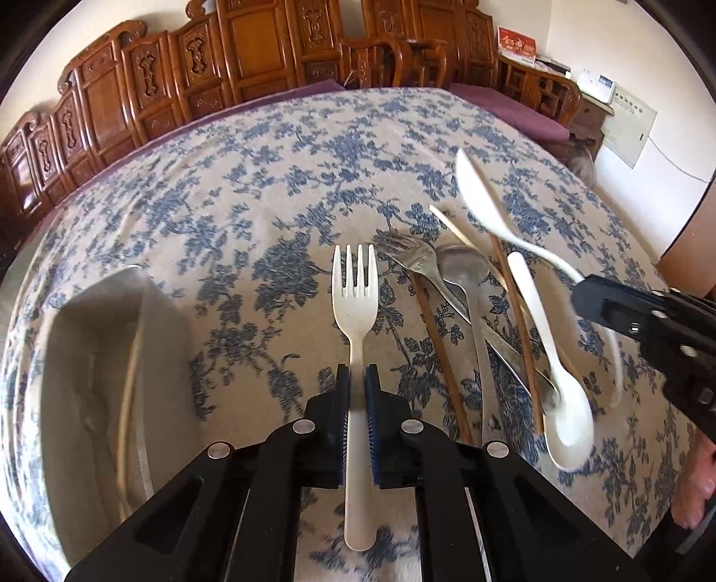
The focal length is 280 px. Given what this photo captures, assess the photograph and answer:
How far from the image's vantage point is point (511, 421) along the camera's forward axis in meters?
0.131

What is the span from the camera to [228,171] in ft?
0.907

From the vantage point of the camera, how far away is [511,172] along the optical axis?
0.269m

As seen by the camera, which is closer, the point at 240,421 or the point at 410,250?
the point at 240,421

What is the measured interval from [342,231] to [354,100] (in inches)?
14.52

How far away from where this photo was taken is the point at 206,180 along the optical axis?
0.892 ft

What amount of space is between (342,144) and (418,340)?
0.259m

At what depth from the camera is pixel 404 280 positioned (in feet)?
0.603

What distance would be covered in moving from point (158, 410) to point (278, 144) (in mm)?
332

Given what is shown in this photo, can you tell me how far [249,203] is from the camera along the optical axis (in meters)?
0.237

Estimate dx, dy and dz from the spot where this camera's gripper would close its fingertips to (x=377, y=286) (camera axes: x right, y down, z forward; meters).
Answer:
(0.011, -0.045, 0.024)

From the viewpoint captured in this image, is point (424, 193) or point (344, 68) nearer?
point (424, 193)

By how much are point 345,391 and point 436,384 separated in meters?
0.068

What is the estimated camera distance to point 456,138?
1.025 ft

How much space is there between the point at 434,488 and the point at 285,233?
20.2 cm

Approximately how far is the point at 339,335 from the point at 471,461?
110mm

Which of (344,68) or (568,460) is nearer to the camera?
(568,460)

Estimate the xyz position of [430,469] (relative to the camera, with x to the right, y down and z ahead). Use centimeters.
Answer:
(1.9, 4.3, 6.1)

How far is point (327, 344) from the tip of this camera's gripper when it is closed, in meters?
0.037

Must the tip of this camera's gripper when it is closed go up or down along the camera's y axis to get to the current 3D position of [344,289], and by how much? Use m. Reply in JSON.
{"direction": "up", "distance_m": 0.043}

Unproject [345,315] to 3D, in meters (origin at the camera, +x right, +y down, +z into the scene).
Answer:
(-0.006, 0.006, 0.145)

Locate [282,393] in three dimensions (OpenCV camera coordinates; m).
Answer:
(-0.042, 0.050, 0.145)

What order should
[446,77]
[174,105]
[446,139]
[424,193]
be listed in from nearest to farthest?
[424,193], [446,139], [446,77], [174,105]

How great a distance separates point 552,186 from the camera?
0.261m

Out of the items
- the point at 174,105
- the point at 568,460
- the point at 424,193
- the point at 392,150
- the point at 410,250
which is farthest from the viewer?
the point at 174,105

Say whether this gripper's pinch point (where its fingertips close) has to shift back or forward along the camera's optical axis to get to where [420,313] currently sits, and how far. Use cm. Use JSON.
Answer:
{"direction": "forward", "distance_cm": 4.0}

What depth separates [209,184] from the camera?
0.264 meters
